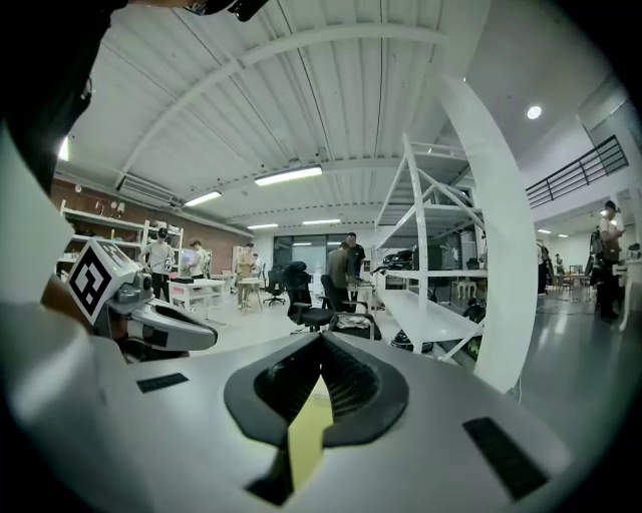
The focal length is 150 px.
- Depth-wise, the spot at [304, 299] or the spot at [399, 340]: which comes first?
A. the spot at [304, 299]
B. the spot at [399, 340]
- B. the spot at [399, 340]
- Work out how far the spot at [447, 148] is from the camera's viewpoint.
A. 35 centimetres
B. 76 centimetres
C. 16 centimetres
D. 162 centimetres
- B. 76 centimetres
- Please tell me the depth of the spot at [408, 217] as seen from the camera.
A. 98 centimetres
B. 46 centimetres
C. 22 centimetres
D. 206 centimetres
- A. 98 centimetres
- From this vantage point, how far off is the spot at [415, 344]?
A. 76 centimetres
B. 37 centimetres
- A. 76 centimetres
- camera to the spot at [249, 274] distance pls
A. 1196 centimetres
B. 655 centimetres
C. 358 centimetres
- C. 358 centimetres
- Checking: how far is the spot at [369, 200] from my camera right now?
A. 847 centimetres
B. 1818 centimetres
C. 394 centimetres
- C. 394 centimetres
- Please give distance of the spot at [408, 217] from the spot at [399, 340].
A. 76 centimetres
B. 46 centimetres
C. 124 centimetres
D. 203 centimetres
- C. 124 centimetres
